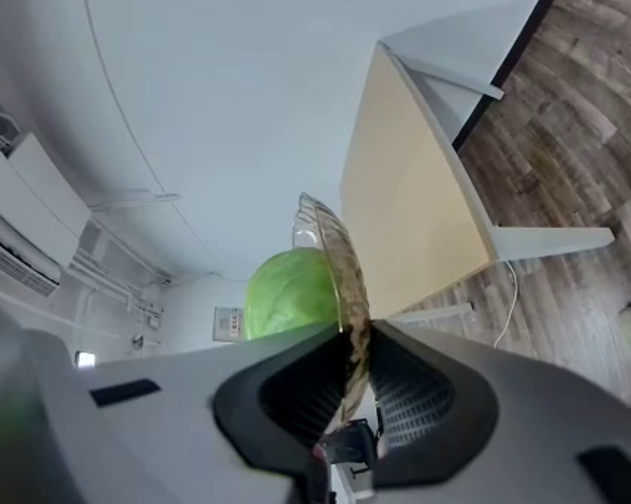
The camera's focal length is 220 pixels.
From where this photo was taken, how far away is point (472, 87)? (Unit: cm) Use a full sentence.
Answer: The camera sees point (472, 87) at a depth of 72.0 cm.
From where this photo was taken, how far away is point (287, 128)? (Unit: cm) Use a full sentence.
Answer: The camera sees point (287, 128) at a depth of 111.6 cm.
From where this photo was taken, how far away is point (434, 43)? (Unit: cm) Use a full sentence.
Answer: The camera sees point (434, 43) at a depth of 61.5 cm.
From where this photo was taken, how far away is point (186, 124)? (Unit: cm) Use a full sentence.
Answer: The camera sees point (186, 124) at a depth of 107.6 cm.
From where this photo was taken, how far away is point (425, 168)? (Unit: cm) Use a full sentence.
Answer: The camera sees point (425, 168) at a depth of 40.4 cm.
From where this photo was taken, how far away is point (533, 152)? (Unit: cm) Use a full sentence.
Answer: The camera sees point (533, 152) at a depth of 63.1 cm.
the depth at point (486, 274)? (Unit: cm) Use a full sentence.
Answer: In this image, the depth of point (486, 274) is roughly 103.1 cm.
